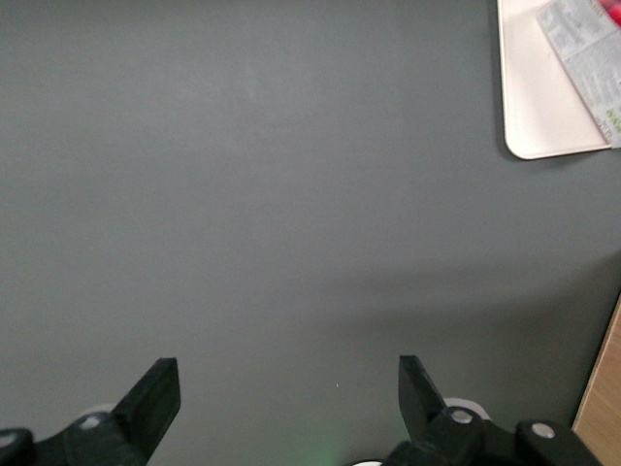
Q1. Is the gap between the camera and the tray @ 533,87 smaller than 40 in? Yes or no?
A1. yes

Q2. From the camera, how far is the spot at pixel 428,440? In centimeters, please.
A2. approximately 9.1 cm

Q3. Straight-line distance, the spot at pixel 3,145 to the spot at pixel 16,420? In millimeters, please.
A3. approximately 475 mm

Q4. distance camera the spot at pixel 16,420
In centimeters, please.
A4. approximately 66.3 cm

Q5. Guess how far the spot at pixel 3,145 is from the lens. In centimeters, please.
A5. approximately 57.0 cm

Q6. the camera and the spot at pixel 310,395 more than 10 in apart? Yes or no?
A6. yes

